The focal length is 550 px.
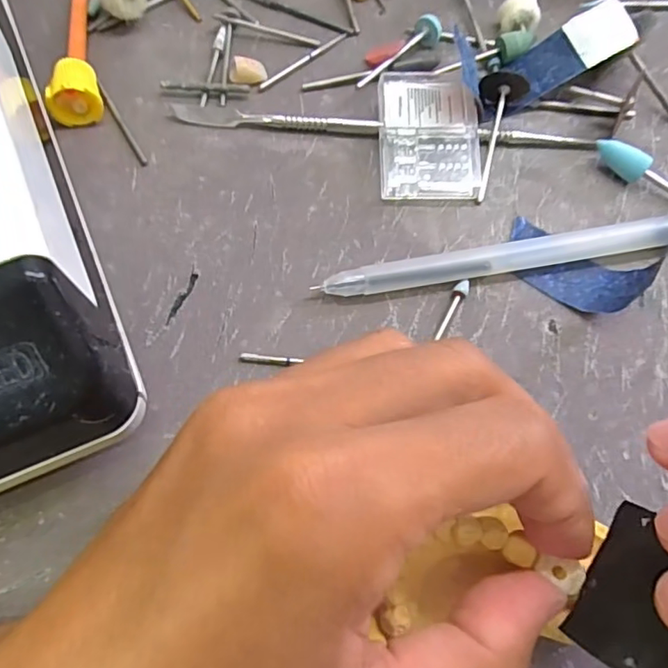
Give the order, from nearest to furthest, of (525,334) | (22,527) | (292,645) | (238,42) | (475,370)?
(292,645), (475,370), (22,527), (525,334), (238,42)

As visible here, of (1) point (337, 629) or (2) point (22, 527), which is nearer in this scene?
(1) point (337, 629)

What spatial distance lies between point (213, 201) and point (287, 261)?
35 mm

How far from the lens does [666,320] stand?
7.30 inches

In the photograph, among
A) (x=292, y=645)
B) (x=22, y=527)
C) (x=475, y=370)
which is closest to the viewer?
(x=292, y=645)

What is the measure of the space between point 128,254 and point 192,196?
1.18 inches

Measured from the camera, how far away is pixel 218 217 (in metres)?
0.19

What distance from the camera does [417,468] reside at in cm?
9.0

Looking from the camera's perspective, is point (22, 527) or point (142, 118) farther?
point (142, 118)

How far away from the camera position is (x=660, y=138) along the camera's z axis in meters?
0.21

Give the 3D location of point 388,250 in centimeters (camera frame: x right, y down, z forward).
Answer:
(1.8, -2.8, 18.8)

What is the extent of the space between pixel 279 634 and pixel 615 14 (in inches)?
8.83

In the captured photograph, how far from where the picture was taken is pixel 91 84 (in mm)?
190

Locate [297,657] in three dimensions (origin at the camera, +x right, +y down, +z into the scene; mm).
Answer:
(-6, 49, 83)

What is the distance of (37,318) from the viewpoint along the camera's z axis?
0.343 ft

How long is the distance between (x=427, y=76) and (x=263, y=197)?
0.07 metres

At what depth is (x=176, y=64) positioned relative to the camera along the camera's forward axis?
21.0 centimetres

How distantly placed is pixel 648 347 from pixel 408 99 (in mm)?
115

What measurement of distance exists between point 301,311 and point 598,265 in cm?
10.0

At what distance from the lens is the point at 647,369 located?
17.8cm

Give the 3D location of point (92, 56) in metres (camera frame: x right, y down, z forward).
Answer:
(-0.092, -0.105, 0.209)

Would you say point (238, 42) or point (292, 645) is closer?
point (292, 645)

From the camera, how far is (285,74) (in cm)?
21.1
